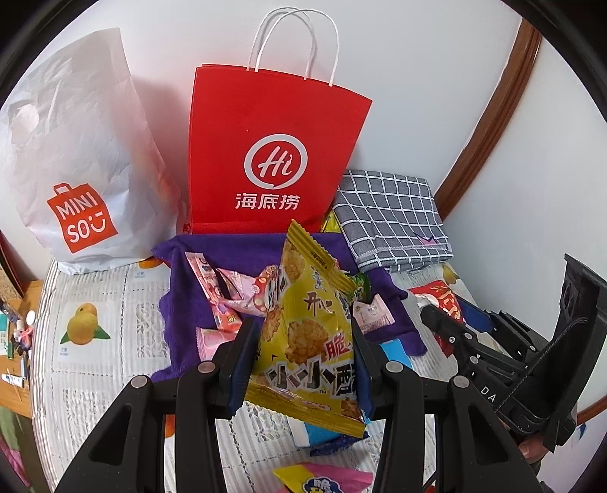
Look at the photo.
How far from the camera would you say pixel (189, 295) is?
0.280 metres

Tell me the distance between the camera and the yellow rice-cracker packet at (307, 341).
0.085 metres

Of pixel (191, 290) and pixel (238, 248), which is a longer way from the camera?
pixel (238, 248)

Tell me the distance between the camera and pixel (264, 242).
0.362 metres

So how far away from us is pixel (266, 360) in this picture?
0.090 metres

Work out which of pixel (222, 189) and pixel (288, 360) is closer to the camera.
pixel (288, 360)

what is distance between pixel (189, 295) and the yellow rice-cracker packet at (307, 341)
0.245 metres

